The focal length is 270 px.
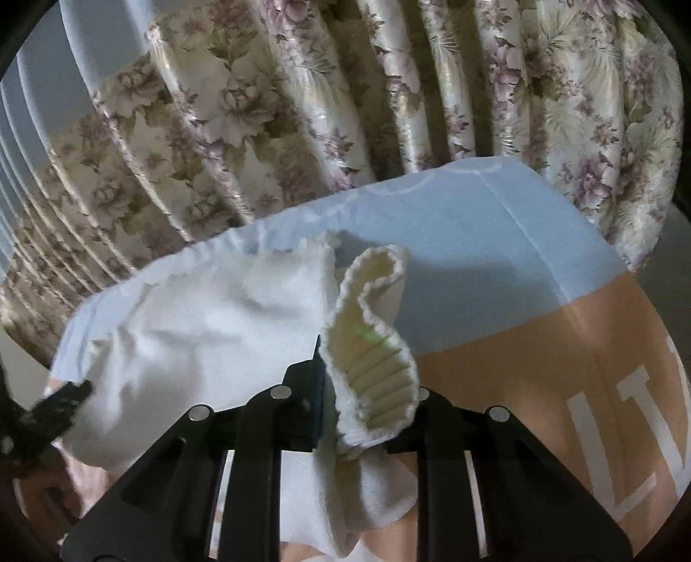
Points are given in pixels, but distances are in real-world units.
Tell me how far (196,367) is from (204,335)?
0.116 feet

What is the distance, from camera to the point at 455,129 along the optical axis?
0.385 m

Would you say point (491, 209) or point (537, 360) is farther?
point (491, 209)

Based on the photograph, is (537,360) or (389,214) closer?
(537,360)

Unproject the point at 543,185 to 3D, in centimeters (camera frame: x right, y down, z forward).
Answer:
(23.1, -10.6, 23.6)

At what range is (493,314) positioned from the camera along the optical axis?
0.167 metres

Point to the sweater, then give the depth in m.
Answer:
(203,311), 0.252 m

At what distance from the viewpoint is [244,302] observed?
24.0cm

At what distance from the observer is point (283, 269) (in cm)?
25.3

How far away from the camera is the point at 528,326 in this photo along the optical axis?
0.151m

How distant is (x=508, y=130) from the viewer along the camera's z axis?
35.5 centimetres

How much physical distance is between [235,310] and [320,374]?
0.574 feet

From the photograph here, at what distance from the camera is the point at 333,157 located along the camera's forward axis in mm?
432

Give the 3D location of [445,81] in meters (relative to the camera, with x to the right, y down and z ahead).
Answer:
(0.161, -0.317, 0.327)

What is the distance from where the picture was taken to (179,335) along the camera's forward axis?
0.242m

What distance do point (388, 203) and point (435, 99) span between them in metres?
0.260

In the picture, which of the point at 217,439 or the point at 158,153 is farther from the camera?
the point at 158,153

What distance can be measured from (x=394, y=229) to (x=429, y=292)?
84 millimetres
